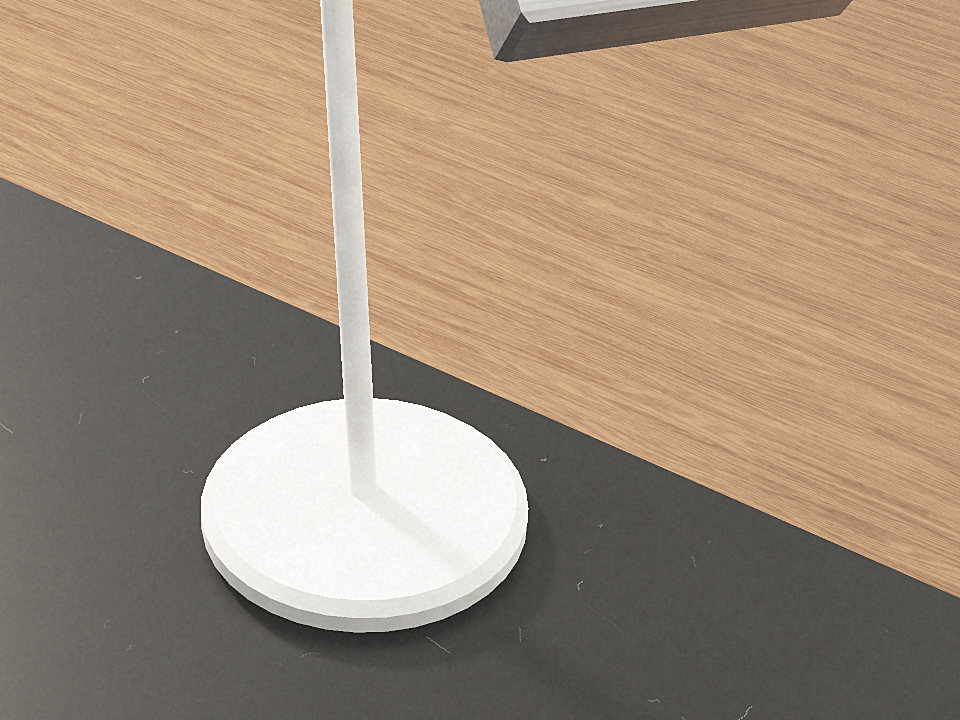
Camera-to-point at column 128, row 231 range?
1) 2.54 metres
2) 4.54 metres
1

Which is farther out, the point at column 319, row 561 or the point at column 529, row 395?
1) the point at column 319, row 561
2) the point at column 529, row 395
2

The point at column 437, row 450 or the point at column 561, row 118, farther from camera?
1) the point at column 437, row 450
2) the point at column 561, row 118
2

